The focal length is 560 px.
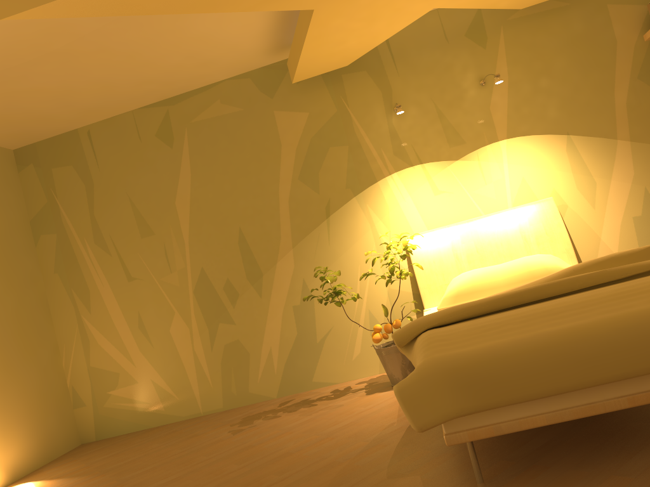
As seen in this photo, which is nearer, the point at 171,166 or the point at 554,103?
the point at 554,103

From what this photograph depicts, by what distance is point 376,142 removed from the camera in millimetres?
4043

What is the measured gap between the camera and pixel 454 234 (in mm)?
3845

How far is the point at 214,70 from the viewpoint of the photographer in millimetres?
4040

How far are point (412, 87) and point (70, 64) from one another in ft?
7.38

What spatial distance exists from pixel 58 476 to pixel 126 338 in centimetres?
112

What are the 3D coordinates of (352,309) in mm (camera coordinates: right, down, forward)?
(198, 472, 4046)

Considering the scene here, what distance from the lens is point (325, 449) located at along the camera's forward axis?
101 inches

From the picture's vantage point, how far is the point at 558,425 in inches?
82.1

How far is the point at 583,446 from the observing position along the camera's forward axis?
72.6 inches

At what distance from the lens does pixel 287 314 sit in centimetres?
413

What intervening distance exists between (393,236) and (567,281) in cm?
176

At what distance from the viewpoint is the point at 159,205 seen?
14.1 feet

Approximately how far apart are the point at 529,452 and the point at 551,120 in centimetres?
263

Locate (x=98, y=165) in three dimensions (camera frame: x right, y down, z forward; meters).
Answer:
(-1.77, -0.61, 4.40)

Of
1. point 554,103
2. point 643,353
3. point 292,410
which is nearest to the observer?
point 643,353

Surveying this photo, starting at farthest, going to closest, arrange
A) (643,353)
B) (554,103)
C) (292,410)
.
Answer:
1. (554,103)
2. (292,410)
3. (643,353)

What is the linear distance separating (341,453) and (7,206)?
10.9ft

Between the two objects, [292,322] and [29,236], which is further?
[29,236]

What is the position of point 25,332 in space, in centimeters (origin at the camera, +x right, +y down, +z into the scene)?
(-219, 65, 410)

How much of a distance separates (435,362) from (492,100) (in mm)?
2741

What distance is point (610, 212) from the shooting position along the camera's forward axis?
3776 millimetres

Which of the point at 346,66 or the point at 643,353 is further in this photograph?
the point at 346,66
